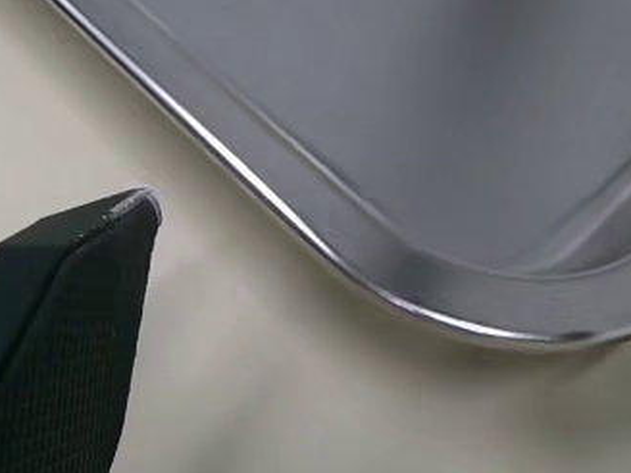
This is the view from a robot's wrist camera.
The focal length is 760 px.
**Looking at this photo, is pixel (112, 441) or pixel (374, 162) farther from where the picture was taken?
[A] pixel (112, 441)
[B] pixel (374, 162)**
B

**Estimate depth: pixel (143, 139).
[A] 10.1 cm
[B] 15.9 cm**
B

**What's the distance from my viewpoint to pixel (272, 273)?
[A] 14.3 cm
[B] 21.3 cm**
A

**I'd like the distance from the camera to pixel (616, 197).
[A] 16.0 cm
[B] 10.2 cm**
A

